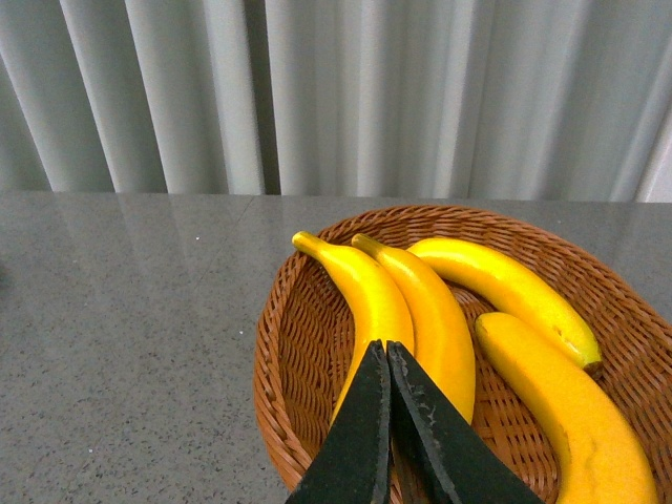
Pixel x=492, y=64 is 18 centimetres above the table.
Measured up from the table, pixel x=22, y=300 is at 0 centimetres.
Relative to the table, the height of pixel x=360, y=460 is 18 centimetres.
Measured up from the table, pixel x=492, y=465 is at 18 centimetres.
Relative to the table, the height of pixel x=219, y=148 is 6 centimetres.
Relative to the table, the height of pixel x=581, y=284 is 5 centimetres.
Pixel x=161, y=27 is 22 centimetres above the table.
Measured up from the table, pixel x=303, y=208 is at 0 centimetres.
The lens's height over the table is 24 centimetres.
